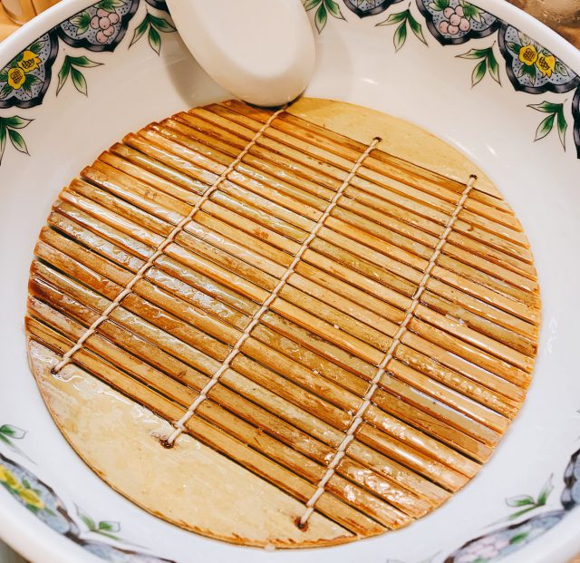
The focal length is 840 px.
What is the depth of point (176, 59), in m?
0.301
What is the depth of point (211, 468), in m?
0.229
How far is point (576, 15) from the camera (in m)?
0.309
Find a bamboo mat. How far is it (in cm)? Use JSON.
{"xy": [294, 307], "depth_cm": 25.6}
